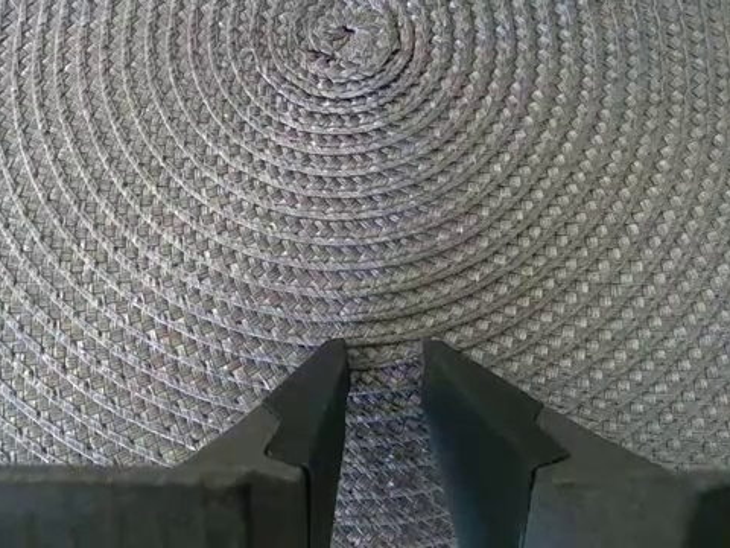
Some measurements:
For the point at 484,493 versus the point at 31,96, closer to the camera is the point at 484,493.
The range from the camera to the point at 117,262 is 10.9 cm.
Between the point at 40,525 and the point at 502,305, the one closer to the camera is the point at 40,525.
